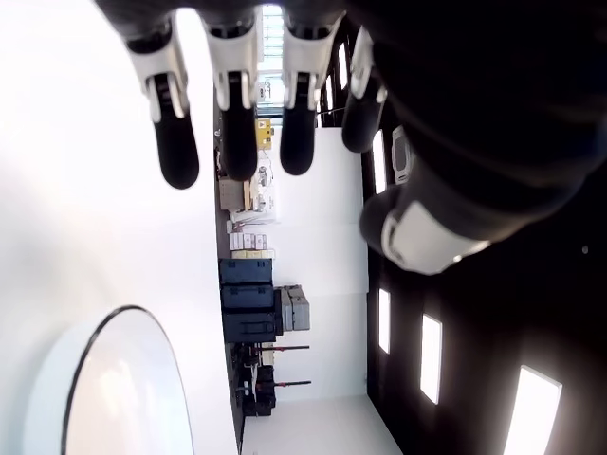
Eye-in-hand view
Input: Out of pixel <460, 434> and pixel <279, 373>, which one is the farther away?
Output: pixel <279, 373>
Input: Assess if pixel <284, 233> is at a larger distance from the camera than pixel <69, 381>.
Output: yes
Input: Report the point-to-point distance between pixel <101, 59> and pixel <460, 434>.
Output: 11.2 feet
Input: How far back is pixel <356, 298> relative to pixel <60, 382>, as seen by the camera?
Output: 14.8 feet
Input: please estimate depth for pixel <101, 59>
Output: 0.6 feet
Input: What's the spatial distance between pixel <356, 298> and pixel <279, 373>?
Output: 4.3 feet
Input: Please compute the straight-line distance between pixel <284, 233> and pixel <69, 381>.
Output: 14.5 feet
